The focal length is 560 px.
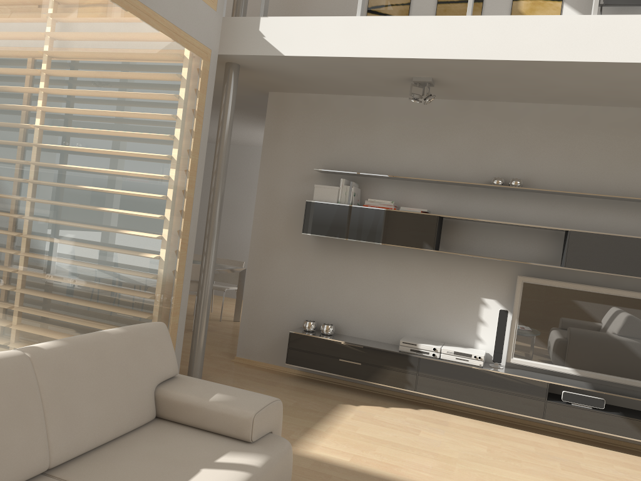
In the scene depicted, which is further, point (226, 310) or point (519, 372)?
point (226, 310)

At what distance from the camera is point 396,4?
16.7ft

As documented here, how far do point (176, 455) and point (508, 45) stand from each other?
3.21 metres

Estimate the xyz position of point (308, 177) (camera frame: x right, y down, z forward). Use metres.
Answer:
(-0.11, -0.61, 5.35)

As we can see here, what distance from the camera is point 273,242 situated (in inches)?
215

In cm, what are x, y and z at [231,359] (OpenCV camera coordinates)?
(-90, 120, 558)

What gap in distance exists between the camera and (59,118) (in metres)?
3.03

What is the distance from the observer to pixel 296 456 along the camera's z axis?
3449 millimetres

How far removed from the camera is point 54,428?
2.03m

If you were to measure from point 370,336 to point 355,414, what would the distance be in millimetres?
906

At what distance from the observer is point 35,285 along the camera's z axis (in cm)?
302

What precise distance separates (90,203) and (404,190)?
2.75 meters

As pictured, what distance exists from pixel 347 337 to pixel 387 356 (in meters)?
0.49

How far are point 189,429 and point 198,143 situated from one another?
244 cm

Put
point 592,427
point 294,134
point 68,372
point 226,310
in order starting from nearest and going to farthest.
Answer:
point 68,372, point 592,427, point 294,134, point 226,310

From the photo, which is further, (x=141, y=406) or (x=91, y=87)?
(x=91, y=87)

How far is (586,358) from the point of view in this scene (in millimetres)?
4445

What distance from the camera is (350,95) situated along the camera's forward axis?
5228mm

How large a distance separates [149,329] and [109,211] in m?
1.11

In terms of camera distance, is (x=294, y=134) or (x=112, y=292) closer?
(x=112, y=292)

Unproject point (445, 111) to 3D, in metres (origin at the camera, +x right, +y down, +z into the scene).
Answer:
(1.11, -1.15, 4.94)

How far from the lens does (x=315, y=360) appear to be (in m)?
4.97

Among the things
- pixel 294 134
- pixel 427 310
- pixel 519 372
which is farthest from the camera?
pixel 294 134
